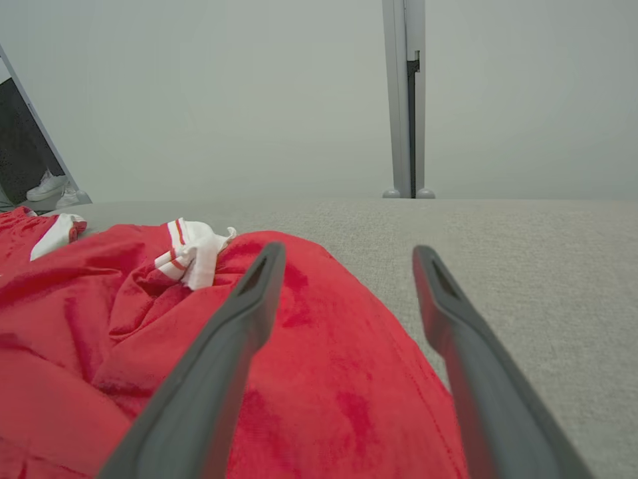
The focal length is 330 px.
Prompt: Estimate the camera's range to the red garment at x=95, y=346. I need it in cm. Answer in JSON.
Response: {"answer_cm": 22}

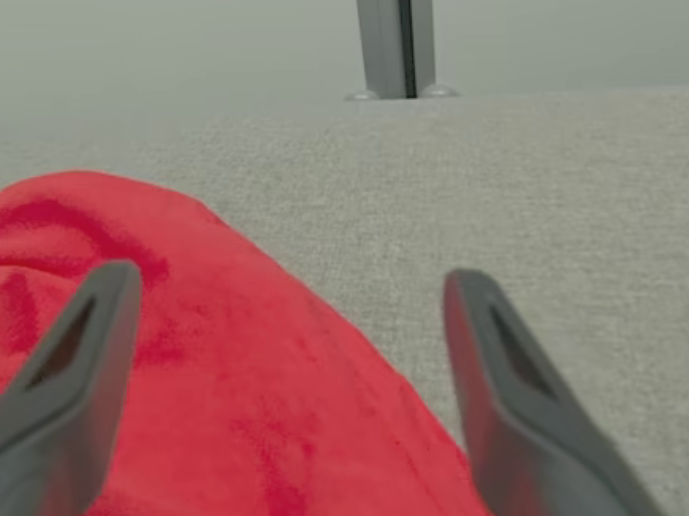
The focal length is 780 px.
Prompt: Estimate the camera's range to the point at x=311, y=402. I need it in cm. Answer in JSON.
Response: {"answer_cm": 21}

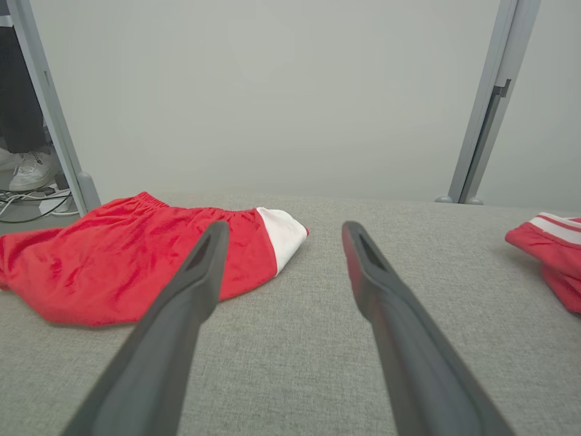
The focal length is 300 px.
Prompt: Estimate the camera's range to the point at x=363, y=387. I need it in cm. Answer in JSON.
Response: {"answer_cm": 19}

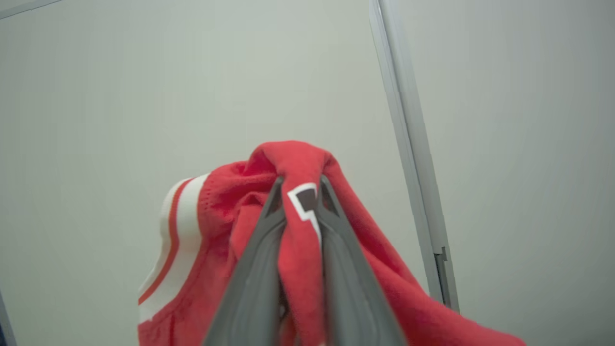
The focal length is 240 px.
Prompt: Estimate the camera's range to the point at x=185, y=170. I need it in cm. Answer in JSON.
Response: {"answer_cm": 52}

